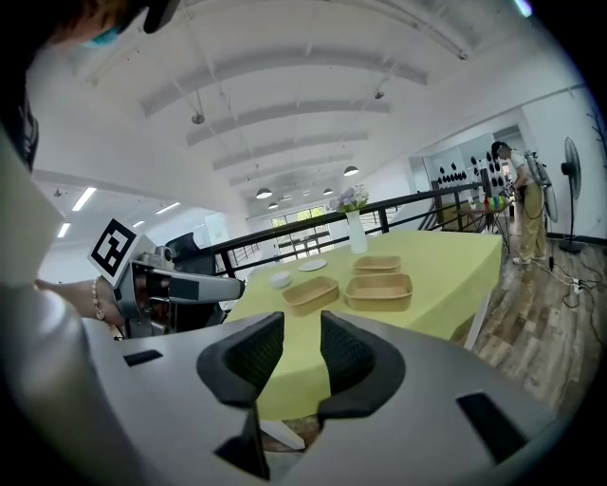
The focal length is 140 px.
The depth of the spot at (379, 146) is 4.03 metres.
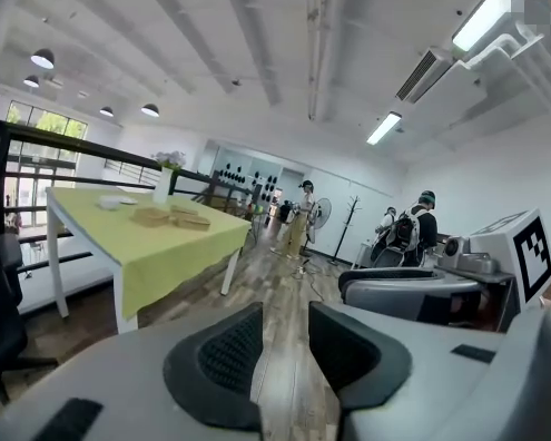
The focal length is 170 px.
The depth of the spot at (224, 131) is 4.57 metres.
